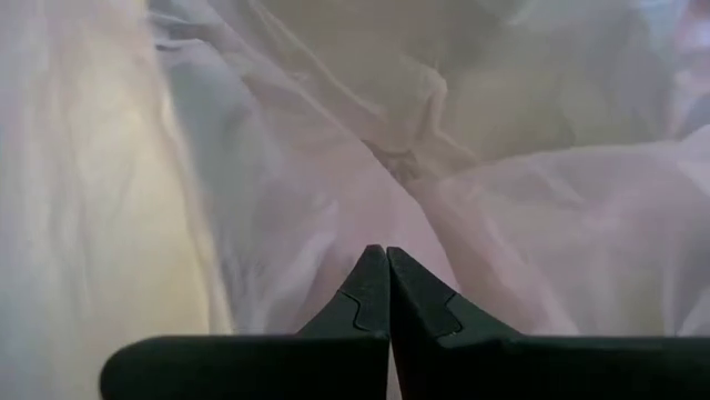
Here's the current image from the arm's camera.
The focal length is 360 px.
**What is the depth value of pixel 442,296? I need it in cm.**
Close to 7 centimetres.

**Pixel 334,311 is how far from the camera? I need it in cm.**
Looks like 7 centimetres.

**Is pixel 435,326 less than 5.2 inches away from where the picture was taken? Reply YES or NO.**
YES.

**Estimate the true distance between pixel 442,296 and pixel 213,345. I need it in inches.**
2 inches or so.

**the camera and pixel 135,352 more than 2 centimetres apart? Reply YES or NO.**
YES.

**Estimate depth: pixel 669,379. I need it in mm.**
Estimated at 36 millimetres.

